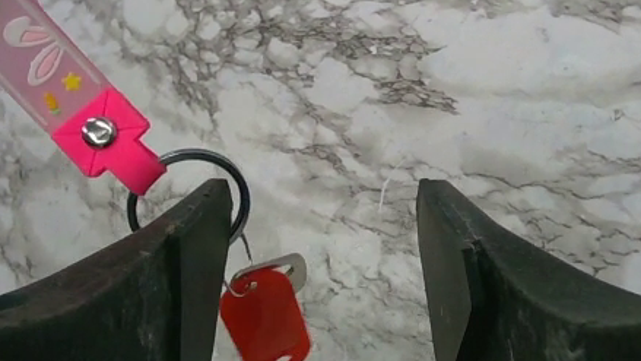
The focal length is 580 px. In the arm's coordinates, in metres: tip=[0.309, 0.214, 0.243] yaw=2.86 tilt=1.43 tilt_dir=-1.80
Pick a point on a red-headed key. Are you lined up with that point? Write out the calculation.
Red-headed key: pixel (263, 322)
Going straight down, the gripper lands at: (477, 338)
Offset right in the picture ≈ -0.031 m
Offset up in the picture ≈ -0.025 m (measured parallel to the ground, though from here the point appears above the landing spot)
Picture right, in the arm's axes = (cos(yaw), sin(yaw)) = (cos(2.86), sin(2.86)) = (-0.961, 0.278)
Picture up, in the arm's axes = (-sin(yaw), cos(yaw)) = (-0.278, -0.961)
Move = offset right × picture right + offset up × picture up = -0.031 × (-0.961, 0.278) + (-0.025) × (-0.278, -0.961) = (0.037, 0.015) m
New position = tip + move = (0.309, 0.214) + (0.037, 0.015) = (0.346, 0.229) m
Length of the move = √(0.037² + 0.015²) = 0.040 m
Lined up (within 0.02 m)? 0.040 ≥ 0.02, so no
